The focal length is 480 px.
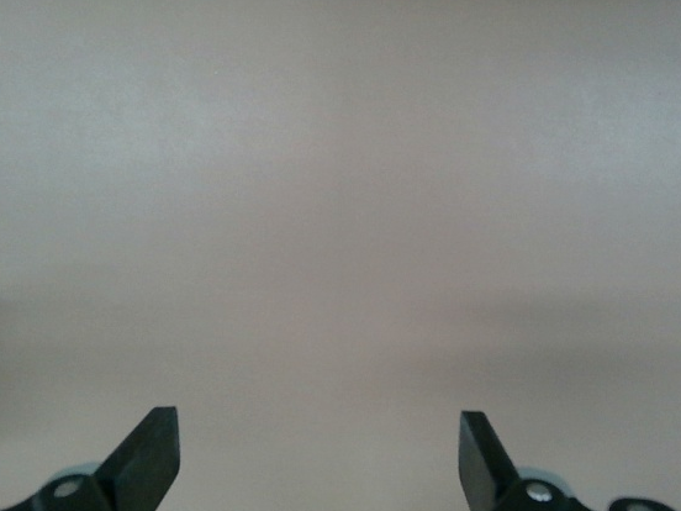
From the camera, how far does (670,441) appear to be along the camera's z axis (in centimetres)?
61.2

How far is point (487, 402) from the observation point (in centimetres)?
61.1

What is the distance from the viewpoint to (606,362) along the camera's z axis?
600 millimetres

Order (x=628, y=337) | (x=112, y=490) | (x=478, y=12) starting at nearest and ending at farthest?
1. (x=112, y=490)
2. (x=478, y=12)
3. (x=628, y=337)

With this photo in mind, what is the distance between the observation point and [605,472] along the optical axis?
0.620 m

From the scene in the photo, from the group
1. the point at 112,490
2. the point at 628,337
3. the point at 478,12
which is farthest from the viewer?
the point at 628,337

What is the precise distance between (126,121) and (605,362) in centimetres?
66.2

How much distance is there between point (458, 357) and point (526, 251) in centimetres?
15.8

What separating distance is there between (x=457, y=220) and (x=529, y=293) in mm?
131

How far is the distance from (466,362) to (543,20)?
0.421 metres

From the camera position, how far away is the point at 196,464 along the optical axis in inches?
24.87

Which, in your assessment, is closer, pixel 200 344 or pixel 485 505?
pixel 485 505

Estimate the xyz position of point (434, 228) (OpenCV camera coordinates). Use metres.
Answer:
(0.115, -0.032, 0.580)

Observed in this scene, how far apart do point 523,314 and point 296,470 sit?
35.7 cm

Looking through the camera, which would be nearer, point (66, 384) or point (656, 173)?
point (656, 173)

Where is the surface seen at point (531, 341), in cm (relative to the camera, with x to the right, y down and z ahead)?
(24.2, 10.9, 59.9)

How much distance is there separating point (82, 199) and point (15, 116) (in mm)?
121

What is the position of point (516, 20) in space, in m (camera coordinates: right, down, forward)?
(0.204, -0.273, 0.539)

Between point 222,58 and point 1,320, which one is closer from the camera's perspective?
point 222,58

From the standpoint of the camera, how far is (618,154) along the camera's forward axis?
560 millimetres

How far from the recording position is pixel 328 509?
0.638 m

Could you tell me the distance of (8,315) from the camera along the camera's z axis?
60.6 cm

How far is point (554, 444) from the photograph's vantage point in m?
0.617
